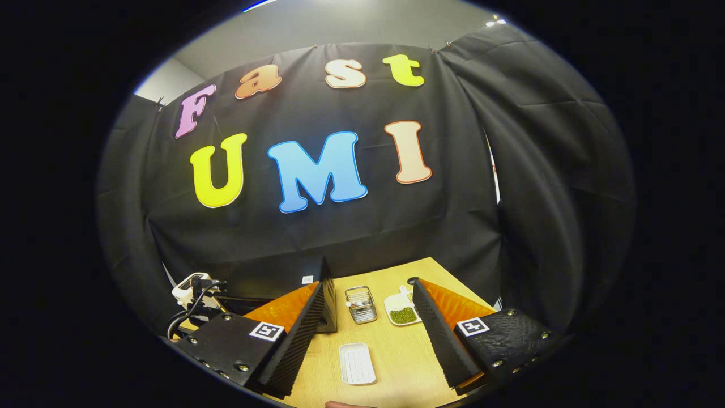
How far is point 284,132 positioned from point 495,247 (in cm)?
108.2

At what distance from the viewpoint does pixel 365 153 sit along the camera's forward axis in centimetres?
65.6

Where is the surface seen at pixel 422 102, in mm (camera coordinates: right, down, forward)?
(260, -533, 652)

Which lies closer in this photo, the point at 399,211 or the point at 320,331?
the point at 320,331

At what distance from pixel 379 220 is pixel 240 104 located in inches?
32.92

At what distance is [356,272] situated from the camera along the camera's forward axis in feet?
2.350

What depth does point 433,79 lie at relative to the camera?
63.4 centimetres

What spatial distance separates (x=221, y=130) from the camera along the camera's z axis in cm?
52.1

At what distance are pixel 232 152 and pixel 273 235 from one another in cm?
41.9

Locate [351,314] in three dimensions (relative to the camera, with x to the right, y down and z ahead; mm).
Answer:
(-37, 353, 445)

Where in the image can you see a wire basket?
[361,303]

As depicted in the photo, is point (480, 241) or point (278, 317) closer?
point (278, 317)

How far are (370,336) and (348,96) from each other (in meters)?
0.947

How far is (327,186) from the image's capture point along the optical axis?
650 mm

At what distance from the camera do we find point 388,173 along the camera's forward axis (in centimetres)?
68.1

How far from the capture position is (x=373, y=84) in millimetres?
614

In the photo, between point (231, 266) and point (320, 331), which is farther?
point (231, 266)

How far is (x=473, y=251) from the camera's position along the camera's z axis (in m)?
0.702
